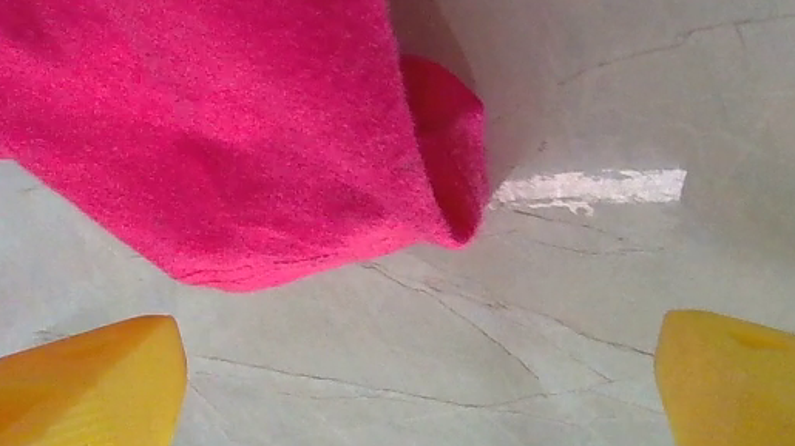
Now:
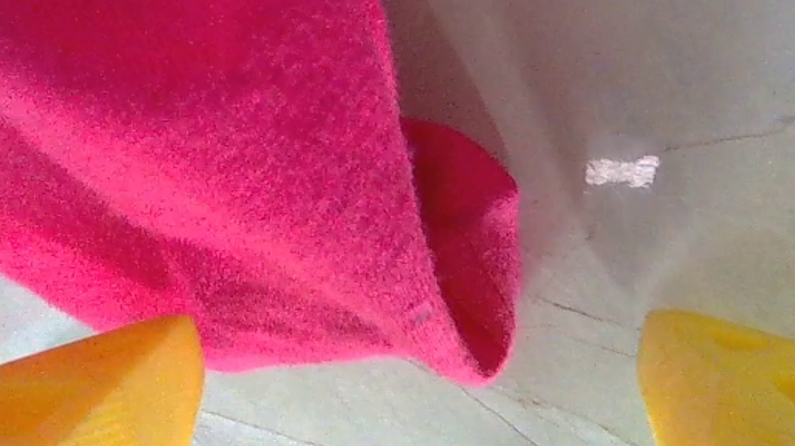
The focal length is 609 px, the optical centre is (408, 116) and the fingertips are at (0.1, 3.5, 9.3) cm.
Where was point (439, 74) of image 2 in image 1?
[420, 17]
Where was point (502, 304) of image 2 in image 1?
[470, 193]
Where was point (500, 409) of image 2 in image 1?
[471, 315]
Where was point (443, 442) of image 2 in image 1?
[422, 356]
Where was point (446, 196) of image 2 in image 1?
[425, 115]
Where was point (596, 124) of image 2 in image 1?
[543, 47]
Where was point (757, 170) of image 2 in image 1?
[667, 78]
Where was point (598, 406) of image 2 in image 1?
[554, 301]
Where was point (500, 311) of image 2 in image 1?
[468, 198]
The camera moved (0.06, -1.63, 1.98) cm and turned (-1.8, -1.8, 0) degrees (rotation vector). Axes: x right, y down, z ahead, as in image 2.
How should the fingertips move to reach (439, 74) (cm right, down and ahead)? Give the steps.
Same point in image 1: (420, 17)
Lens distortion: small
Corrected for the turn = (420, 17) rotated by (1.8, 1.8, 0) degrees = (439, -3)
Shift in y = -3 - 74 = -77 px
Pixels from centre = -3 - 116 = -119 px
Depth = (focal length · move down - pixels from centre · move ahead) / shift = (609 · (-1.63) - (-119) · 1.98) / (-77) = (-992.67 - (-235.62)) / (-77) = -757.05 / (-77) = 9.8 cm
Right of the camera = (x - centre x) · depth / focal length = (439 - 408) · 9.8 / 609 = 0.5 cm
Down from the camera = (y - centre y) · depth / focal length = (74 - 116) · 9.8 / 609 = -0.7 cm
From the fingertips = (right, down, depth) - fingertips = (0.5, -0.7, 9.8) - (0.1, 3.5, 9.3) = (0.4, -4.2, 0.5) cm
Would the fingertips close on that exact spot? no
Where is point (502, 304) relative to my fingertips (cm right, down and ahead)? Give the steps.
Same point in image 1: (470, 193)
Lens distortion: small
Corrected for the turn = (470, 193) rotated by (1.8, 1.8, 0) degrees = (489, 174)
Shift in y = 174 - 304 = -130 px
Pixels from centre = 174 - 116 = 58 px
Depth = (focal length · move down - pixels from centre · move ahead) / shift = (609 · (-1.63) - 58 · 1.98) / (-130) = (-992.67 - 114.84) / (-130) = -1107.51 / (-130) = 8.5 cm
Right of the camera = (x - centre x) · depth / focal length = (502 - 408) · 8.5 / 609 = 1.3 cm
Down from the camera = (y - centre y) · depth / focal length = (304 - 116) · 8.5 / 609 = 2.6 cm
From the fingertips = (right, down, depth) - fingertips = (1.3, 2.6, 8.5) - (0.1, 3.5, 9.3) = (1.2, -0.9, -0.8) cm
Would the fingertips close on that exact spot? maybe
